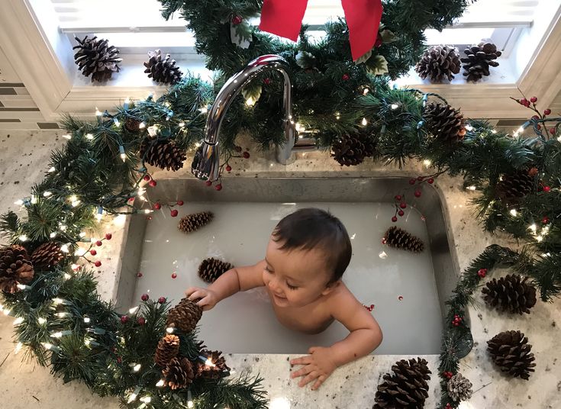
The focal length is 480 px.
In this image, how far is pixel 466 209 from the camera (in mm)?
1109

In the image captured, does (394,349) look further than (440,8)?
Yes

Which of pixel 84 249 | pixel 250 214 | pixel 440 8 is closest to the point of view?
pixel 440 8

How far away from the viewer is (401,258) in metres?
1.24

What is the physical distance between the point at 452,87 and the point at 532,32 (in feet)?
0.70

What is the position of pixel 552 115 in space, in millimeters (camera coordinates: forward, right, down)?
(1245, 702, -229)

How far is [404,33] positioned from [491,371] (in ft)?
2.14

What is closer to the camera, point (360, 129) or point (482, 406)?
point (482, 406)

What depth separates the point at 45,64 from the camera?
45.3 inches

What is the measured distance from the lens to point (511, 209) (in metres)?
1.03

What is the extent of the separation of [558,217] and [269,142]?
63cm

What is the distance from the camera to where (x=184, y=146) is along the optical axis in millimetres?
1093

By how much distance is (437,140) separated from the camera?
104cm

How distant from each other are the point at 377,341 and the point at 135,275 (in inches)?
23.7

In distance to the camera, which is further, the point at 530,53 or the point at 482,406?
the point at 530,53

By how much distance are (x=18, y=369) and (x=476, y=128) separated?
105 cm

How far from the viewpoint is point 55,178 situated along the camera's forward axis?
1.04 meters

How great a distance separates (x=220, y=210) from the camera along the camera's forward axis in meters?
1.30

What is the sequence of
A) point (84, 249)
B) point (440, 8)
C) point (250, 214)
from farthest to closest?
point (250, 214) > point (84, 249) > point (440, 8)

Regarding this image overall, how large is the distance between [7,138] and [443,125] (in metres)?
1.11

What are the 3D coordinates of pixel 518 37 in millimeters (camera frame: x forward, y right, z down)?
(1203, 593, -417)

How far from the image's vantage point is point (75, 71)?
125 cm

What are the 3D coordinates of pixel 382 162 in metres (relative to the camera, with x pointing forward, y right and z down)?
(1.18, 0.25, -0.10)
